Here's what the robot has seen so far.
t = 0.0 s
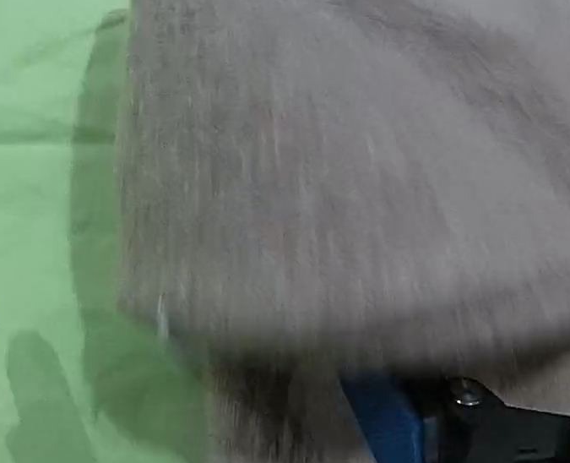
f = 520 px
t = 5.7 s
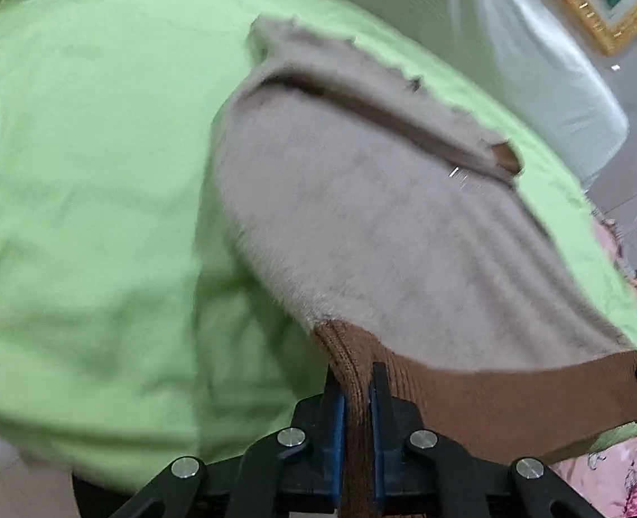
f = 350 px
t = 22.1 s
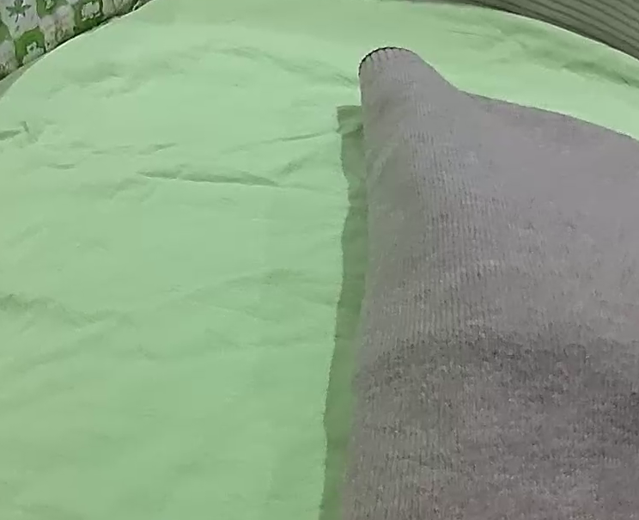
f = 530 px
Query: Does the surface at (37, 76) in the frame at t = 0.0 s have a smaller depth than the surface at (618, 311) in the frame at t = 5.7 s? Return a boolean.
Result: True
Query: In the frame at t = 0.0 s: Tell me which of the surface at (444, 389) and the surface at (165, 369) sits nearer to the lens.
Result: The surface at (444, 389)
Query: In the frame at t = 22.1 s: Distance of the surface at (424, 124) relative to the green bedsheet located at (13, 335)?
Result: 22.0cm
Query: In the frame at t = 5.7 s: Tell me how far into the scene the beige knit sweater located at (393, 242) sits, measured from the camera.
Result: 29.5cm
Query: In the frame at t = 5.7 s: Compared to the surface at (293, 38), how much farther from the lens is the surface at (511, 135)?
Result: 28.2cm
